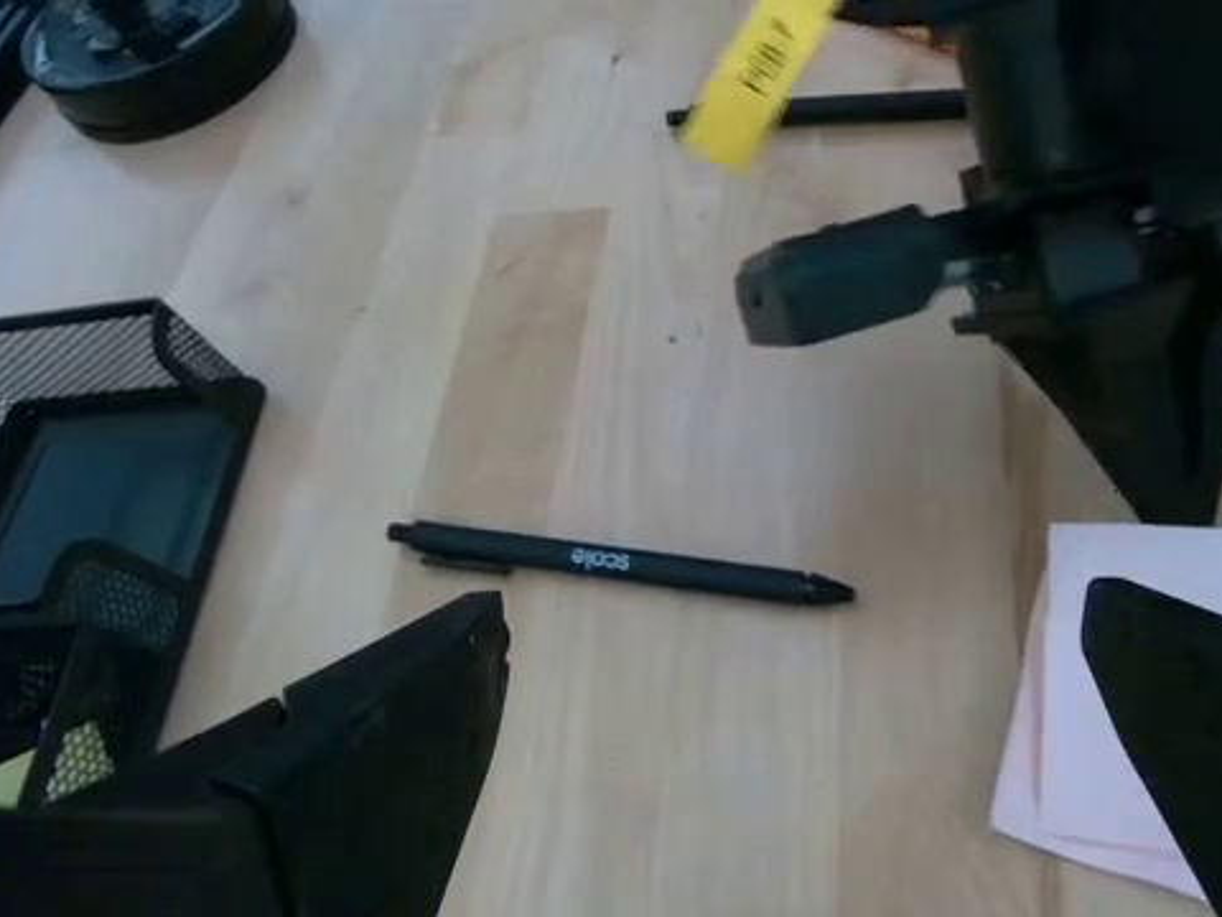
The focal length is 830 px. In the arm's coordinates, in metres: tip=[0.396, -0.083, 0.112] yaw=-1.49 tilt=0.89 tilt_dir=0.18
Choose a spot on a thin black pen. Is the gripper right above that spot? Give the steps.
Thin black pen: pixel (617, 561)
Spot straight below the gripper: (815, 776)
Offset right in the picture ≈ -0.054 m
Offset up in the picture ≈ 0.060 m
Picture right, in the arm's axes = (cos(yaw), sin(yaw)) = (cos(-1.49), sin(-1.49)) = (0.081, -0.997)
Picture up, in the arm's axes = (-sin(yaw), cos(yaw)) = (0.997, 0.081)
Move = offset right × picture right + offset up × picture up = -0.054 × (0.081, -0.997) + 0.060 × (0.997, 0.081) = (0.055, 0.059) m
Target = tip + move = (0.396, -0.083) + (0.055, 0.059) = (0.451, -0.024) m
Length of the move = √(0.055² + 0.059²) = 0.081 m
Lined up (within 0.02 m)? 0.081 ≥ 0.02, so no
